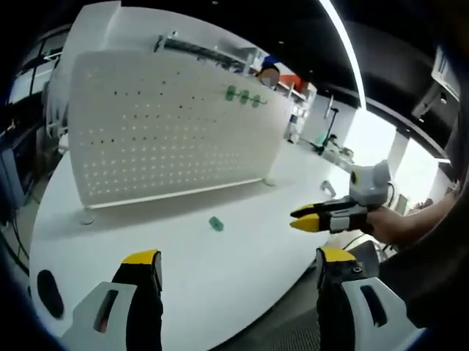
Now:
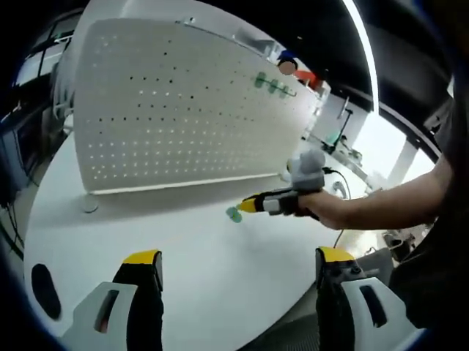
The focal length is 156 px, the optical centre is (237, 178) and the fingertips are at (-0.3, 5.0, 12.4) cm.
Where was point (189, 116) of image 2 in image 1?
[172, 134]
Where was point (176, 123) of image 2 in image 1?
[161, 140]
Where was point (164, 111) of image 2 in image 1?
[148, 131]
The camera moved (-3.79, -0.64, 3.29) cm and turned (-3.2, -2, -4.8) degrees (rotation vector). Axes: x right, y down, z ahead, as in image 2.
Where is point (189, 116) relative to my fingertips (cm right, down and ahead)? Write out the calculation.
In image 1: (172, 134)
Lens distortion: too large to triangulate
Depth ≈ 29.8 cm
Right of the camera ≈ -10.0 cm
Down from the camera ≈ -13.0 cm
Offset = (right, down, depth) - fingertips = (-10.0, -13.0, 29.8) - (-0.3, 5.0, 12.4) = (-9.7, -18.0, 17.4) cm
Would closing now pinch that exact spot? no
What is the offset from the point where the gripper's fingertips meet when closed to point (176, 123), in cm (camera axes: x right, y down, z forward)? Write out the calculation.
In image 1: (161, 140)
Lens distortion: too large to triangulate
Depth ≈ 29.1 cm
Right of the camera ≈ -12.6 cm
Down from the camera ≈ -11.5 cm
Offset = (right, down, depth) - fingertips = (-12.6, -11.5, 29.1) - (-0.3, 5.0, 12.4) = (-12.3, -16.5, 16.7) cm
Would closing now pinch that exact spot? no
